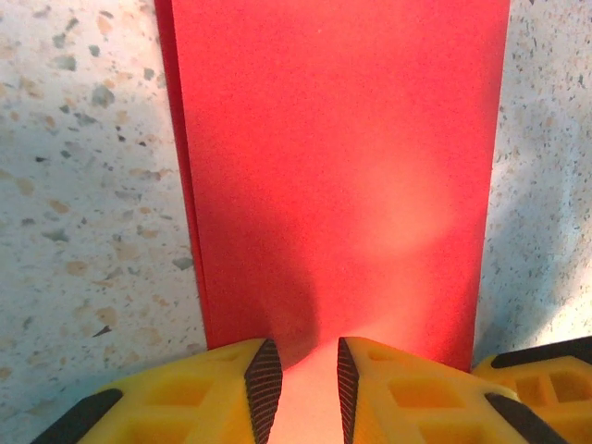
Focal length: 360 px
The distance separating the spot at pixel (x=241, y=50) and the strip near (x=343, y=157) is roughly 3.5 cm.
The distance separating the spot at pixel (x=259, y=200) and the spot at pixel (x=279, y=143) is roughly 1.4 cm.
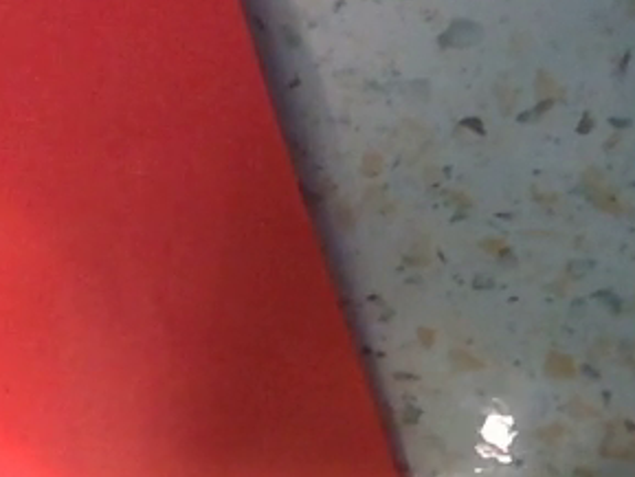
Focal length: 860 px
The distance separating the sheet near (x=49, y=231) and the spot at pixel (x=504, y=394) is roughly 5.7 cm.
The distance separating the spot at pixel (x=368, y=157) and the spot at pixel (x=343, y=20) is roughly 1.3 cm.
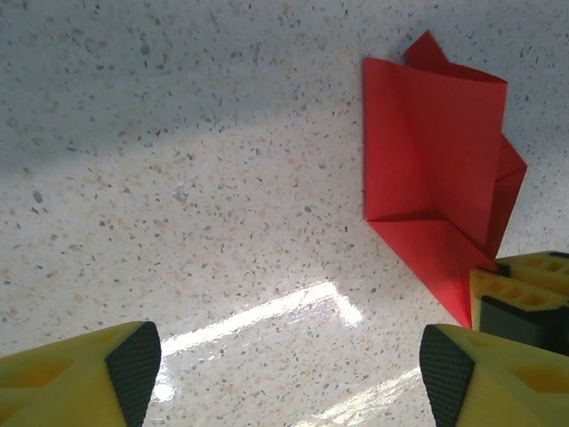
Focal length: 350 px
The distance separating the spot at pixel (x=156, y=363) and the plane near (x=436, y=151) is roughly 18.4 cm.
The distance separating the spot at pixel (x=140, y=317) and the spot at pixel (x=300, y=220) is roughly 10.2 cm.
